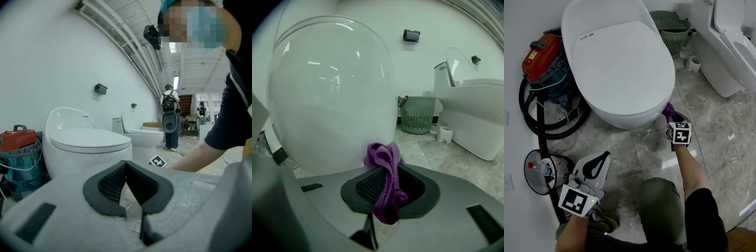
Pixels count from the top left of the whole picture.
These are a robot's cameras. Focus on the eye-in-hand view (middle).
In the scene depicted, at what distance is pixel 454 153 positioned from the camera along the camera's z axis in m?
0.288

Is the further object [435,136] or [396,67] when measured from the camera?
[396,67]

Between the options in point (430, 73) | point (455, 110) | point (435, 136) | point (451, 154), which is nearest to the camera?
point (451, 154)

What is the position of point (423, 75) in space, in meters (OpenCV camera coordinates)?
(0.486, -0.573, 0.644)

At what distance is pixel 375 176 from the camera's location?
0.075 m

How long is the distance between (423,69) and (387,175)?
3.299 ft

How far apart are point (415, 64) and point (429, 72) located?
0.608 feet

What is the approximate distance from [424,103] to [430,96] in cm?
39.1

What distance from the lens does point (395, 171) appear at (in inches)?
3.38

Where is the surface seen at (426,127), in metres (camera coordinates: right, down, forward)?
(0.410, 0.015, 0.547)

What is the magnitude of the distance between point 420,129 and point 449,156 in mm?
310

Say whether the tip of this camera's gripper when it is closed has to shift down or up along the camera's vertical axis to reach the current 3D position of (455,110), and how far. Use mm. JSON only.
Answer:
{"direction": "up", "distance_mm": 167}

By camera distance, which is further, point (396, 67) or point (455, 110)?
point (396, 67)

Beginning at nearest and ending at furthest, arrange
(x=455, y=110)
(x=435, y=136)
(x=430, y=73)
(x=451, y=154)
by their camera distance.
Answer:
(x=451, y=154)
(x=455, y=110)
(x=435, y=136)
(x=430, y=73)

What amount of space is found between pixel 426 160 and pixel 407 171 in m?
0.342

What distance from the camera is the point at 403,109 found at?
0.577 meters

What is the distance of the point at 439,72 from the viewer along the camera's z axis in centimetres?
40.0

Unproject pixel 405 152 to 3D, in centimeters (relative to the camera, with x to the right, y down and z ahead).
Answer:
(15.6, 15.9, 39.9)

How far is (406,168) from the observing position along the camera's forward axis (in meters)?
0.080

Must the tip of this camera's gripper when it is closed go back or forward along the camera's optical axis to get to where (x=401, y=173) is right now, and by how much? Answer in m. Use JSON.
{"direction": "back", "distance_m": 0.025}

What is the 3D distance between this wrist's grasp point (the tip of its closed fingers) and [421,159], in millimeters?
327

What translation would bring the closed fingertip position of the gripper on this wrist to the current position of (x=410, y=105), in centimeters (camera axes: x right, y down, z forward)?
(22.7, -21.2, 40.5)

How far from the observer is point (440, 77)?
41.2 cm

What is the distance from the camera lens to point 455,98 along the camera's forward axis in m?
0.309

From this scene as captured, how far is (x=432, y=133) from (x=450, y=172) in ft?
1.374

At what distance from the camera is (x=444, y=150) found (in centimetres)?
33.6
